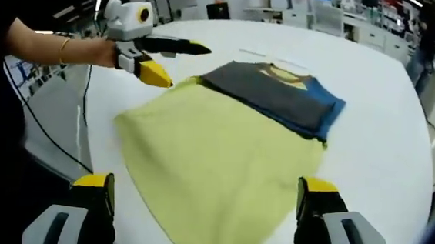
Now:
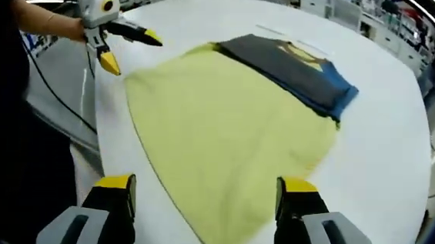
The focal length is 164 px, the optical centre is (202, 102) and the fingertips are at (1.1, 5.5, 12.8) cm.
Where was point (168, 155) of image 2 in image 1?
[160, 195]
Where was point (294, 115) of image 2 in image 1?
[278, 142]
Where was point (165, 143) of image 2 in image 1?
[156, 184]
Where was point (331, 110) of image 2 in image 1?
[316, 131]
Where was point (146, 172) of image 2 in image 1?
[141, 210]
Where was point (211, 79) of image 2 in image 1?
[195, 116]
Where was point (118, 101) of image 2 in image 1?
[110, 143]
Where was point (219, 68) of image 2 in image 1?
[203, 103]
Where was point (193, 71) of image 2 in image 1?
[178, 109]
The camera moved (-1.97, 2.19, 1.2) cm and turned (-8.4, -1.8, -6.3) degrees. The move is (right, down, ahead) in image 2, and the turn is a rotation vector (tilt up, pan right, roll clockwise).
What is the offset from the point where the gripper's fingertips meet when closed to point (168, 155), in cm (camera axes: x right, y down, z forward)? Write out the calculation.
Match in image 1: (160, 195)
Lens distortion: too large to triangulate
Depth by eye ≈ 19.4 cm
Right of the camera ≈ -4.2 cm
Down from the camera ≈ 6.6 cm
Offset = (right, down, depth) - fingertips = (-4.2, 6.6, 19.4) - (1.1, 5.5, 12.8) = (-5.3, 1.1, 6.6) cm
Between the fingers? no
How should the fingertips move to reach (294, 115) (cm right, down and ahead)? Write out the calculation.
Match in image 1: (278, 142)
Lens distortion: too large to triangulate
Depth by eye ≈ 21.6 cm
Right of the camera ≈ 13.7 cm
Down from the camera ≈ 1.8 cm
Offset = (right, down, depth) - fingertips = (13.7, 1.8, 21.6) - (1.1, 5.5, 12.8) = (12.6, -3.7, 8.8) cm
Between the fingers? no
